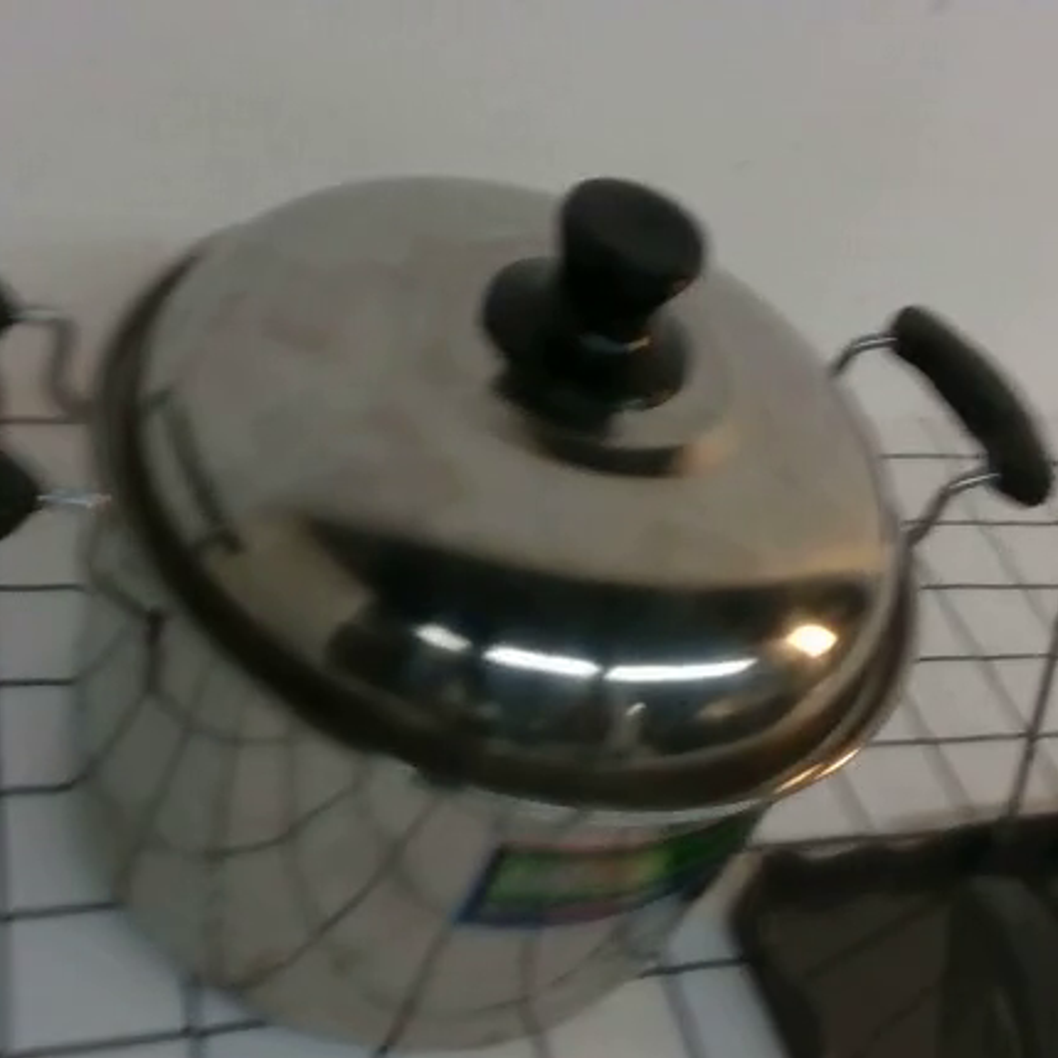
<question>need width of the matt black plastic knob at (630, 245)
Reply in plain English.</question>
<answer>That'd be about 0.033 meters.</answer>
